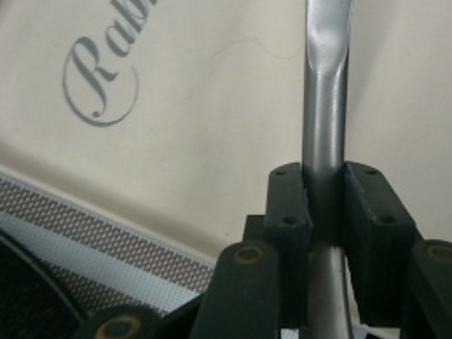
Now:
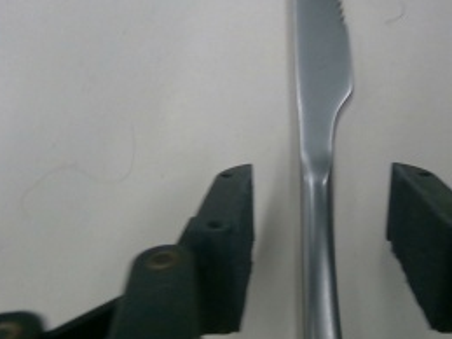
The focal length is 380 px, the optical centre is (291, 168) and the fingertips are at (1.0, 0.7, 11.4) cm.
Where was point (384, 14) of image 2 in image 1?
out of view
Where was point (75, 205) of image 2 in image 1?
[252, 72]
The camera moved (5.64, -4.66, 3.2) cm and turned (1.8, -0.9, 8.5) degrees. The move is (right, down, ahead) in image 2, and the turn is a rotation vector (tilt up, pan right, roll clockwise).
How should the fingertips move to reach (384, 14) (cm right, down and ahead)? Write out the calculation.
In image 1: out of view, so can't triangulate
Depth by eye ~ 15.3 cm
Right of the camera = (x - centre x) * depth / focal length = (384 - 291) * 15.3 / 380 = 3.7 cm
Down from the camera = (y - centre y) * depth / focal length = (14 - 168) * 15.3 / 380 = -6.2 cm
Offset = (right, down, depth) - fingertips = (3.7, -6.2, 15.3) - (1.0, 0.7, 11.4) = (2.7, -6.9, 3.9) cm
Between the fingers? no
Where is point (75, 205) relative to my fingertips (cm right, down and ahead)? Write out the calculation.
In image 1: (252, 72)
Lens distortion: small
With the camera's turn undone = (252, 72) rotated by (-1.8, 0.9, -8.5) degrees = (246, 91)
Disparity in x = 246 - 75 = 171 px
Pixels from centre = 246 - 291 = -45 px
Depth = (focal length * move right - pixels from centre * move ahead) / disparity = (380 * 5.64 - (-45) * 3.2) / 171 = (2143.2 - (-144)) / 171 = 2287.2 / 171 = 13.4 cm
Right of the camera = (x - centre x) * depth / focal length = (75 - 291) * 13.4 / 380 = -7.6 cm
Down from the camera = (y - centre y) * depth / focal length = (205 - 168) * 13.4 / 380 = 1.3 cm
Offset = (right, down, depth) - fingertips = (-7.6, 1.3, 13.4) - (1.0, 0.7, 11.4) = (-8.6, 0.6, 2.0) cm
Between the fingers? no
